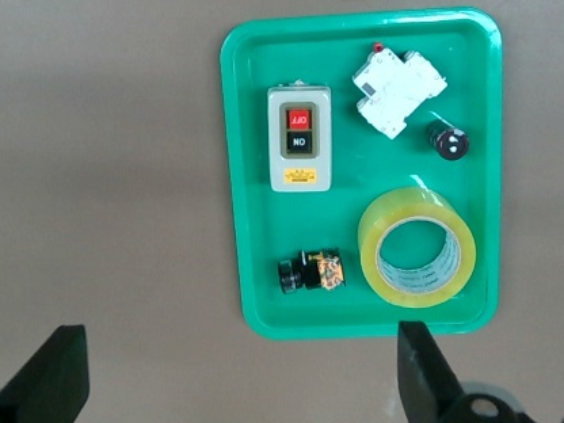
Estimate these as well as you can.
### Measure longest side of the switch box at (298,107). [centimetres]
Roughly 10 centimetres at its longest.

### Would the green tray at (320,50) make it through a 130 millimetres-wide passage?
no

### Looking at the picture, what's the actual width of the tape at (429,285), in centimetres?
Just about 11 centimetres.

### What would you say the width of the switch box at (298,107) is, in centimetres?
It measures about 6 centimetres.

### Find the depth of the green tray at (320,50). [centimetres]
Somewhere near 52 centimetres.

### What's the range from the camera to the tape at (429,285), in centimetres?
Roughly 53 centimetres from the viewpoint.

